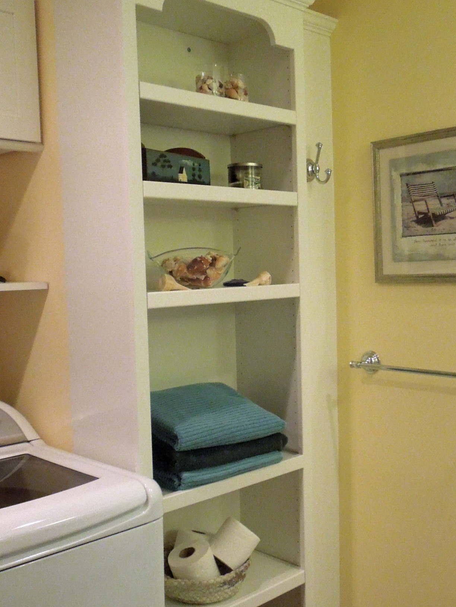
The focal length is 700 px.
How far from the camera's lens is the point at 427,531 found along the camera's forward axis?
2.02 meters

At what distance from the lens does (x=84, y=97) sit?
1648 mm

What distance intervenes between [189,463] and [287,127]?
0.93m

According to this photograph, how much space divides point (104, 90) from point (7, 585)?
103 centimetres

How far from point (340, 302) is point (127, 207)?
93cm

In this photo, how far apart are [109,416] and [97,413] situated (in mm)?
48

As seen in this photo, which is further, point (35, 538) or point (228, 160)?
point (228, 160)

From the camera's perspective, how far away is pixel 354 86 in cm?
215

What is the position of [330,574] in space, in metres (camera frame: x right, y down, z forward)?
(0.33, 0.88, 2.24)

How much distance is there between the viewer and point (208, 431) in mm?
1711

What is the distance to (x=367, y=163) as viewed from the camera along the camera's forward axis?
212 centimetres

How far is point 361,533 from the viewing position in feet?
7.21

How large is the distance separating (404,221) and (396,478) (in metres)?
0.77

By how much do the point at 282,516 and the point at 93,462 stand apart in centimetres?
64

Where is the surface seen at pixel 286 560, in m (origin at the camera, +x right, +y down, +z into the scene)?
(0.17, 0.75, 2.01)

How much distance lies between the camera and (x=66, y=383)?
1.79 meters

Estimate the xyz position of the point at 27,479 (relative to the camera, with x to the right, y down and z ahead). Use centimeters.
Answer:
(-44, 39, 155)

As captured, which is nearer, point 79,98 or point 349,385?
point 79,98

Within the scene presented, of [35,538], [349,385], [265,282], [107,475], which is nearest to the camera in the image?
[35,538]

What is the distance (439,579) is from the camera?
200cm

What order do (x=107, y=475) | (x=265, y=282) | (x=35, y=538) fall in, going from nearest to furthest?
1. (x=35, y=538)
2. (x=107, y=475)
3. (x=265, y=282)

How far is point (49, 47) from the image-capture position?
1.75 m
